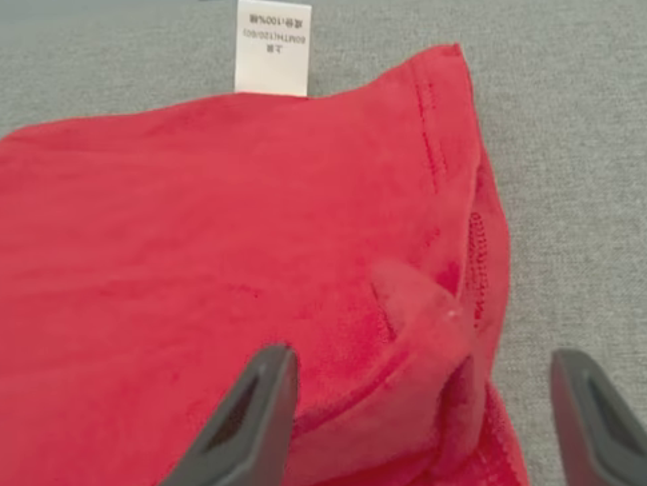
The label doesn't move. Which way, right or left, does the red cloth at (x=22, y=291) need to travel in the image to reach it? right
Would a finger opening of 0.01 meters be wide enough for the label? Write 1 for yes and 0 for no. 0
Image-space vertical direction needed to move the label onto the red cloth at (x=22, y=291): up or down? down
